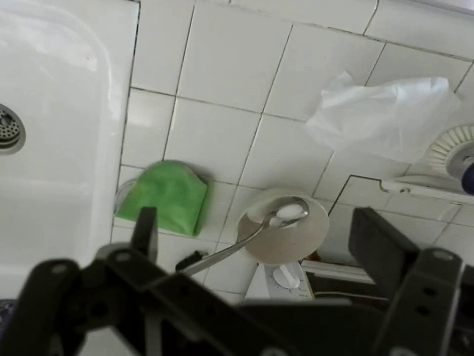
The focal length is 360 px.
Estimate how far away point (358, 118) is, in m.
0.407
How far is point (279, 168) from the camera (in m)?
0.500
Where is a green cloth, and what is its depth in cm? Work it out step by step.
Location: (169, 188)
Edge pixels: (133, 185), (208, 205)
Span in the image = √((208 − 133)² + (205 − 185)²) = 78 px
Actual span ≈ 11.0 cm
Depth = focal length × actual span ÷ span in the image = 360 × 11.0 ÷ 78 = 50.8 cm
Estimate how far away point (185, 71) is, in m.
0.428
